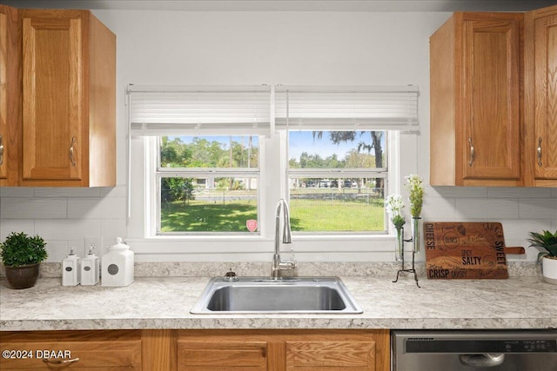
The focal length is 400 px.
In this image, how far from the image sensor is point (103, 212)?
2.38m

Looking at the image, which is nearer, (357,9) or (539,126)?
(539,126)

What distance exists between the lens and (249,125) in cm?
237

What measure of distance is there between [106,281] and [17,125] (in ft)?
2.94

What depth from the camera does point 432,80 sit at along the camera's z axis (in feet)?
7.76

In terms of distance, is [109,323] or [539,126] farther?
[539,126]

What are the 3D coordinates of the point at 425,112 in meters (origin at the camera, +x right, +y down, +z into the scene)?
(0.87, -0.44, 2.41)

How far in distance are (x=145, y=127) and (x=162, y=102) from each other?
173mm

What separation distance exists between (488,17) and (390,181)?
1012 millimetres

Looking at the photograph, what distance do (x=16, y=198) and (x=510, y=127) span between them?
2.73 meters

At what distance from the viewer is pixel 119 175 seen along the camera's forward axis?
239 centimetres

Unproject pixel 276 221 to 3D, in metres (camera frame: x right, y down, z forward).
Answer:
(-0.01, 0.20, 2.21)

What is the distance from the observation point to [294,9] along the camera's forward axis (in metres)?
2.37

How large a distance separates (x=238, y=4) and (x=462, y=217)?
181cm

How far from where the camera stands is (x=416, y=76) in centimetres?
241

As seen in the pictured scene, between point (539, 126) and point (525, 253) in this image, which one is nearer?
point (539, 126)

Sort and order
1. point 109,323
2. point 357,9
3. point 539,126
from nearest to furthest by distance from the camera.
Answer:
point 109,323 → point 539,126 → point 357,9

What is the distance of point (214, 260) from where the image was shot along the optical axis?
2391 mm

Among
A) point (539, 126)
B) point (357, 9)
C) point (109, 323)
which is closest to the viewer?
point (109, 323)

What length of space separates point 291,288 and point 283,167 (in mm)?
710

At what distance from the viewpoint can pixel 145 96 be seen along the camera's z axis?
93.1 inches

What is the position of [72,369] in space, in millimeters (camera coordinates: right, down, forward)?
(-853, 765, 1674)

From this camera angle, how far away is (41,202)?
7.72 ft
